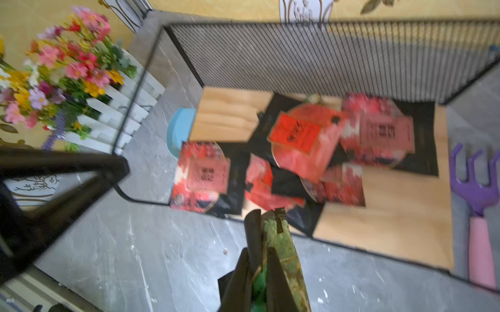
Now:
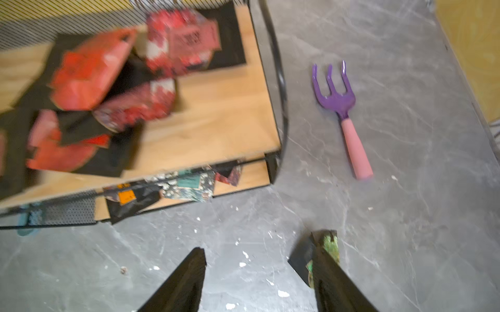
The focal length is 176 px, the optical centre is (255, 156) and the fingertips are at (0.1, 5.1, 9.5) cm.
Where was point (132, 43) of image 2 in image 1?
[341, 128]
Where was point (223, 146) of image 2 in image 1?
[396, 244]
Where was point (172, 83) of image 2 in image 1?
[361, 169]
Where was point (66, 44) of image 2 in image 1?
[281, 105]
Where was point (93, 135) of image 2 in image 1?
[297, 195]
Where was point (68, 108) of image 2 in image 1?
[284, 167]
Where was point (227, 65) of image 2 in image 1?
[416, 171]
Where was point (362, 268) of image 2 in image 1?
out of view
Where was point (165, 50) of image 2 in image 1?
[356, 133]
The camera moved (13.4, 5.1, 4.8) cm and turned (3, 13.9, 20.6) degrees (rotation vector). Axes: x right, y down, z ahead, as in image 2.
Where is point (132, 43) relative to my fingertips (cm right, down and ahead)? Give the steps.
In image 1: (341, 128)
Lens distortion: small
With the camera's turn undone = (341, 128) rotated by (-3, -13.9, -20.6) degrees = (281, 120)
Disparity in x = 281 − 132 = 149 px
Pixels from centre = 281 − 255 = 26 px
Depth = (focal length × move right − pixels from centre × move ahead) ÷ disparity = (176 × 13.4 − 26 × 4.8) ÷ 149 = (2358.4 − 124.8) ÷ 149 = 2233.6 ÷ 149 = 15.0 cm
Right of the camera ≈ -10.5 cm
Down from the camera ≈ -9.0 cm
From the fingertips = (right, down, depth) − fingertips = (-10.5, -9.0, 15.0) − (0.1, 5.1, 9.5) = (-10.6, -14.1, 5.5) cm
Would closing now pinch that exact spot? no
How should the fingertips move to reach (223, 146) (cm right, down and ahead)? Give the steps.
In image 1: (396, 244)
Lens distortion: small
With the camera's turn undone = (396, 244) rotated by (-3, -13.9, -20.6) degrees = (358, 200)
Disparity in x = 358 − 223 = 135 px
Pixels from centre = 358 − 255 = 103 px
Depth = (focal length × move right − pixels from centre × move ahead) ÷ disparity = (176 × 13.4 − 103 × 4.8) ÷ 135 = (2358.4 − 494.4) ÷ 135 = 1864 ÷ 135 = 13.8 cm
Right of the camera = (x − centre x) × depth ÷ focal length = (223 − 255) × 13.8 ÷ 176 = -2.5 cm
Down from the camera = (y − centre y) × depth ÷ focal length = (146 − 156) × 13.8 ÷ 176 = -0.8 cm
From the fingertips = (right, down, depth) − fingertips = (-2.5, -0.8, 13.8) − (0.1, 5.1, 9.5) = (-2.6, -5.9, 4.3) cm
Would closing now pinch that exact spot? no
